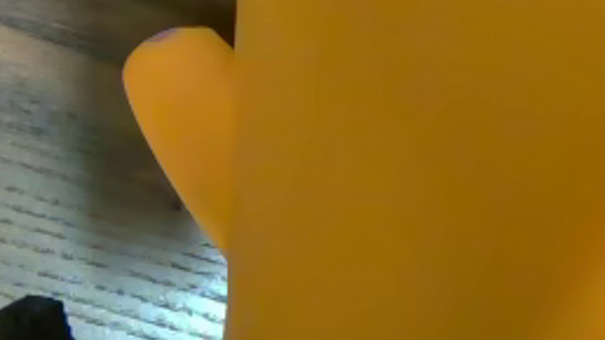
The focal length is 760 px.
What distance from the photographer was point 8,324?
92 mm

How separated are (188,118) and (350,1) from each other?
0.114ft

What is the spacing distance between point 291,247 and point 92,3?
0.06 metres

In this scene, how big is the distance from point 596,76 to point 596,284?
0.062 ft

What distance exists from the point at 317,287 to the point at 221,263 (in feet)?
0.19

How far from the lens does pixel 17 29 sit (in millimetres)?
127

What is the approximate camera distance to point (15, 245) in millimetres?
138

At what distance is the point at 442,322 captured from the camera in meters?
0.07

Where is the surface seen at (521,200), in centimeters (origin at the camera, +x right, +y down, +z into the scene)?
(2.0, 0.3, 6.9)

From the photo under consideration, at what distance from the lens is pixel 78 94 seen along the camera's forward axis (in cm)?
12.9

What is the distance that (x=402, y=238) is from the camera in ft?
0.25

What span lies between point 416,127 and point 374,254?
0.54 inches

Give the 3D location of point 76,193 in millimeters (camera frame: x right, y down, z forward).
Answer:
(-37, 3, 134)

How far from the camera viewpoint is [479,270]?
0.238 feet

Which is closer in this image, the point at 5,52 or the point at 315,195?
the point at 315,195

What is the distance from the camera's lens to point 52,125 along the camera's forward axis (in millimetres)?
131

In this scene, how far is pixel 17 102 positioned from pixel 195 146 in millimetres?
45

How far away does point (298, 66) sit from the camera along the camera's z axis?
0.08 metres

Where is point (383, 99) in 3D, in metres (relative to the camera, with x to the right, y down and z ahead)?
(0.008, -0.007, 0.074)
